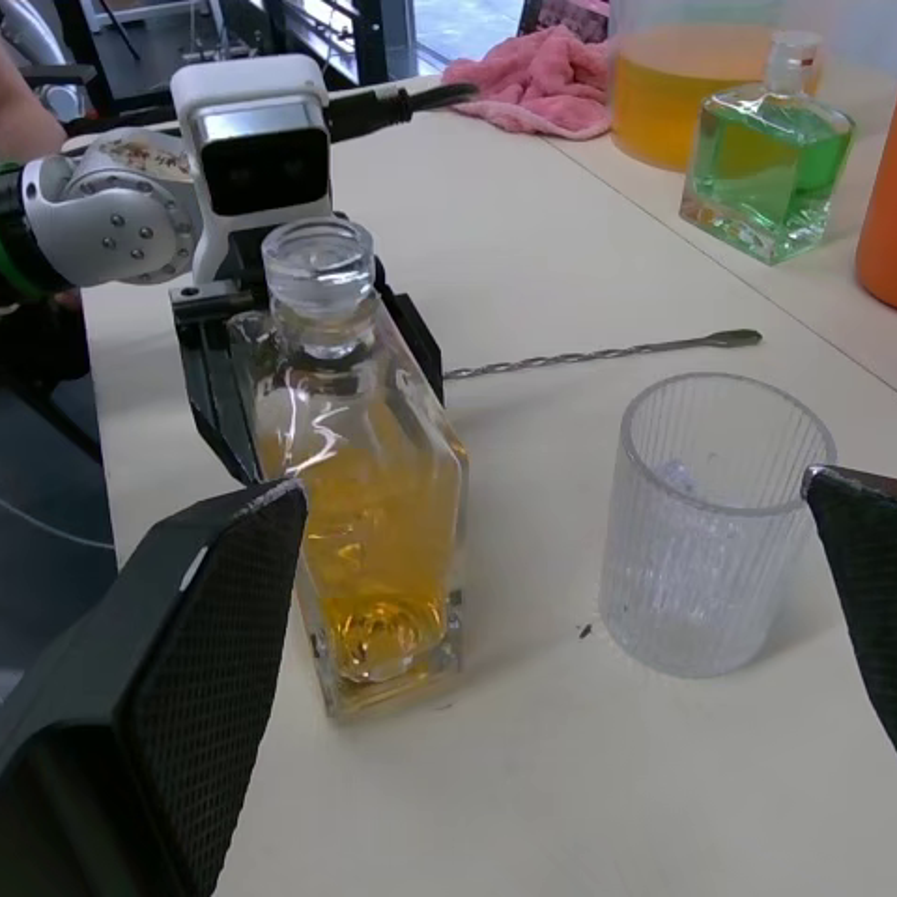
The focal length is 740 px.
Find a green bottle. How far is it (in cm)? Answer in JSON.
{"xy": [772, 148], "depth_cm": 46.2}
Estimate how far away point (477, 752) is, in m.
0.252
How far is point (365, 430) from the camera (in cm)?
19.6
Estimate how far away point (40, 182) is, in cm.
30.0
